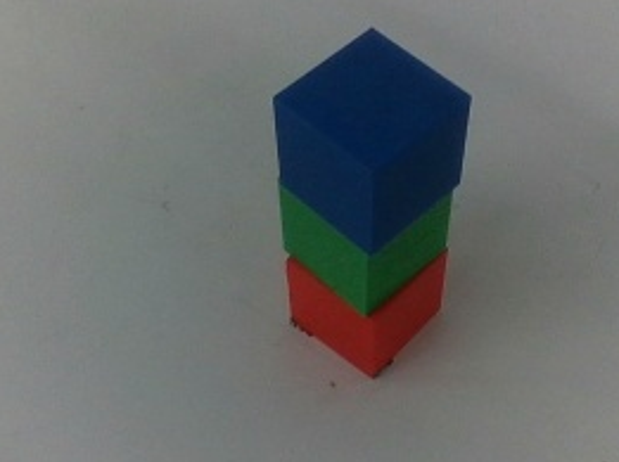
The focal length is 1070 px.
Find the distance between the green cube located at (364, 278) and the camera.
Answer: around 40.7 cm
Before I pick it up, is the blue cube located at (371, 114) wider than 4.5 cm? True or false?
Answer: true
